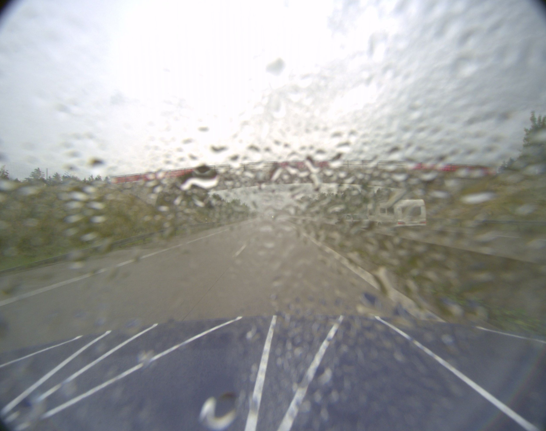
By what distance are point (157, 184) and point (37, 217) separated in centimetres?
1554

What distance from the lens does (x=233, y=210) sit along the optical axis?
189 ft

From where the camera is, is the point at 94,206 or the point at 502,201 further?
the point at 502,201

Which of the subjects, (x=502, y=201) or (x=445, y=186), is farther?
(x=445, y=186)

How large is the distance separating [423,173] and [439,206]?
17.0 metres

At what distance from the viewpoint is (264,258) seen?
23.9 feet

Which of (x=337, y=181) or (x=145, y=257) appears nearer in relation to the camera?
(x=145, y=257)

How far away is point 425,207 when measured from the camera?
1285 centimetres

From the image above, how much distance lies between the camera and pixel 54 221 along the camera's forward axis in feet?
41.6

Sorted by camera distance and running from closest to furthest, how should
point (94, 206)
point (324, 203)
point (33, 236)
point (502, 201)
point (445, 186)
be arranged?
point (33, 236) → point (94, 206) → point (502, 201) → point (445, 186) → point (324, 203)

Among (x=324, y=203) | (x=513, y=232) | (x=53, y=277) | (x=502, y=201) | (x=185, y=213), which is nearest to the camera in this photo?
(x=53, y=277)

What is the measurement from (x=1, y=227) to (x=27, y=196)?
446cm

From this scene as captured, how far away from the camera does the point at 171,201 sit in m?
30.5

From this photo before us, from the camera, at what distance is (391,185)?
28675 mm

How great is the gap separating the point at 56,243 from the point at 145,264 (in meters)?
8.48

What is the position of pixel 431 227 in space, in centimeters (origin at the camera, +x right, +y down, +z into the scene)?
(1018, 76, 1269)

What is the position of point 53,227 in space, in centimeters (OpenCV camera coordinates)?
(-1225, 67, 1126)

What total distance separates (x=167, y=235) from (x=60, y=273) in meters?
11.7

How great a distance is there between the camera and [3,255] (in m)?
8.83

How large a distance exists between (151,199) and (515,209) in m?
38.8

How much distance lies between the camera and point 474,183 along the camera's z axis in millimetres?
26479

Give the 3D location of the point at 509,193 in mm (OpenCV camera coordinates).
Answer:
(24107, -2229, 20003)

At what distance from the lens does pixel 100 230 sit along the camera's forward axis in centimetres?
1458
